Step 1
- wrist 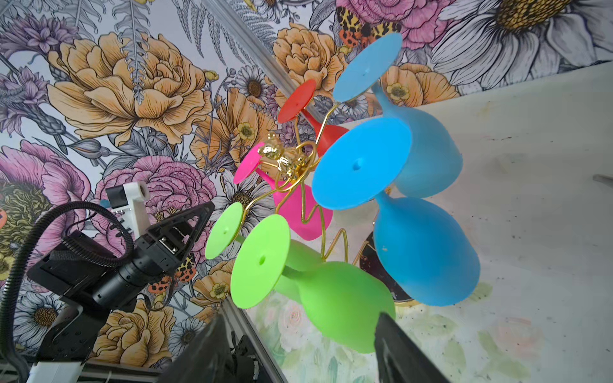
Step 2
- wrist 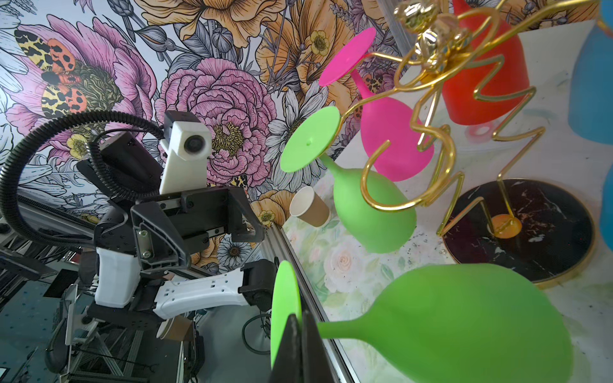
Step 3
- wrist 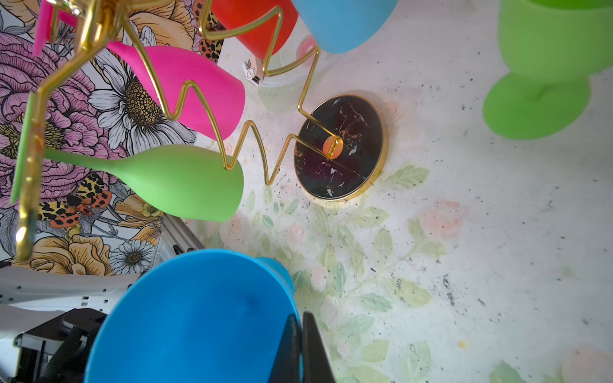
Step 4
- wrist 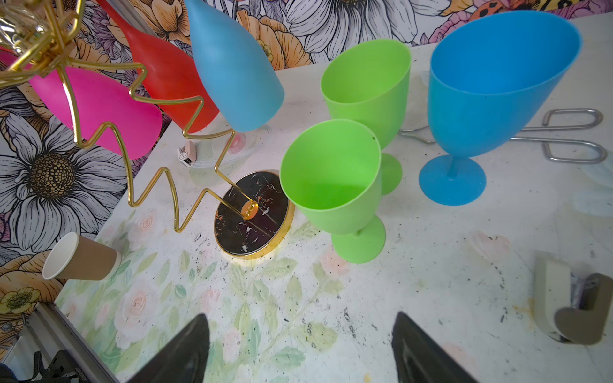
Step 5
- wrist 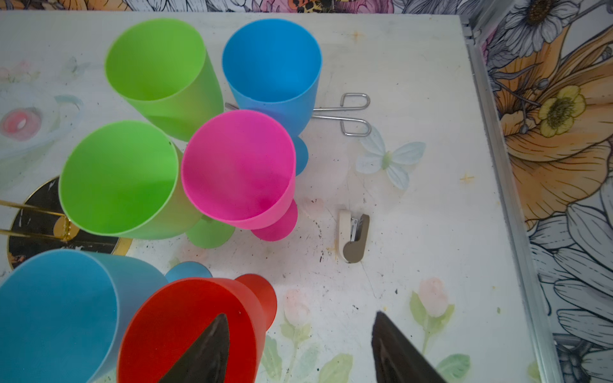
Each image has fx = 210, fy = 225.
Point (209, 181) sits 18.7 cm from the camera.
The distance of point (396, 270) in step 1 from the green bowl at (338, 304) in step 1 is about 6.3 cm.
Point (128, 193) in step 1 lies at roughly 32.8 cm from the camera.
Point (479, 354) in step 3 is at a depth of 22.4 cm.
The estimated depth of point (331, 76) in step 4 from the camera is 23.0 cm.
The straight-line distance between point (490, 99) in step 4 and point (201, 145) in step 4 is 58.3 cm.
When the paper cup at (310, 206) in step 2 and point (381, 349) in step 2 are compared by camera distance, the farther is the paper cup at (310, 206) in step 2.
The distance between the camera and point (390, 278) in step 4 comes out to 26.7 cm.
